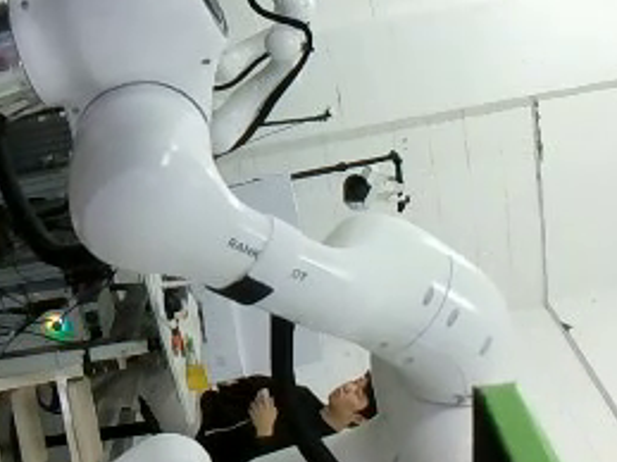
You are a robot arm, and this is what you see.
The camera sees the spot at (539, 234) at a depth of 434.7 centimetres.
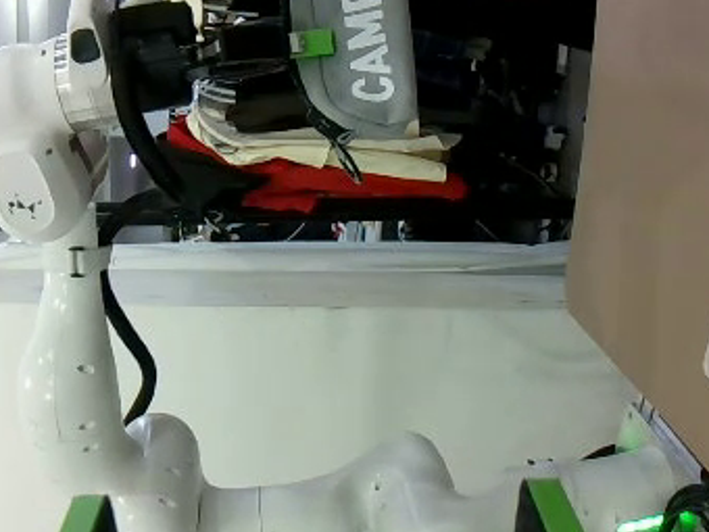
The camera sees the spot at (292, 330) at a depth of 186.5 centimetres.
